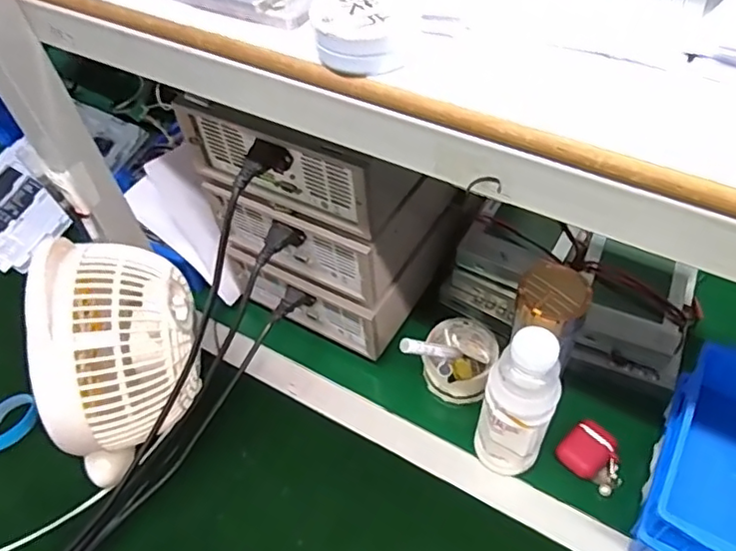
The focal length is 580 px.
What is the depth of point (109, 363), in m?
0.529
